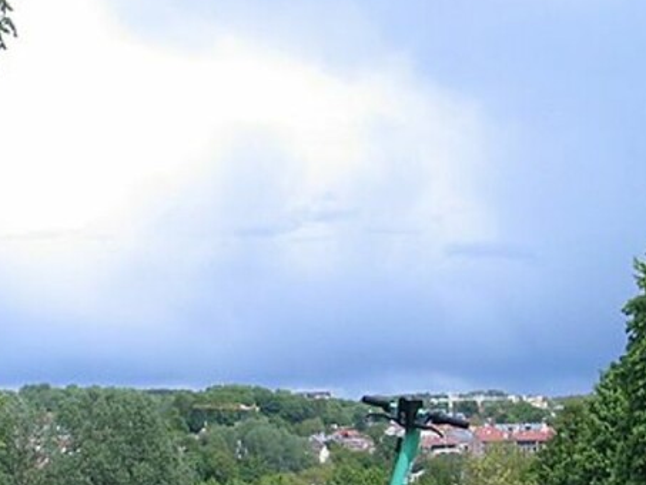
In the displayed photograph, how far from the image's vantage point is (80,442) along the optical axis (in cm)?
5812

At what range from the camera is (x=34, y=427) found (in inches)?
2421

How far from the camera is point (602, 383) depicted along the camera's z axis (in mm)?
45902

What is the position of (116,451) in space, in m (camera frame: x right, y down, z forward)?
(-9.02, 9.12, 57.36)

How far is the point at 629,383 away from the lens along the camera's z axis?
40.3 meters

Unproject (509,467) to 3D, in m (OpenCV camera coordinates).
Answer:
(8.56, 10.28, 59.55)

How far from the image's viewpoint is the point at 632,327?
4125 centimetres

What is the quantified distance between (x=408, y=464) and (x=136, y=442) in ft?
173

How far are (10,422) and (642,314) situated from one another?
30.9m

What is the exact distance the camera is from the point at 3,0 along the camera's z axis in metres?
19.5

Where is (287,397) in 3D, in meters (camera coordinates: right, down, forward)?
(-1.94, 8.43, 71.38)

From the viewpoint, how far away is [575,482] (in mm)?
46150

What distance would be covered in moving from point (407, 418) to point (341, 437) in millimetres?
42933

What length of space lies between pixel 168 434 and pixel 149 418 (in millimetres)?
1584

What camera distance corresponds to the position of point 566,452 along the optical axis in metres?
51.4

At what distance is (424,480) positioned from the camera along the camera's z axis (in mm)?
70903
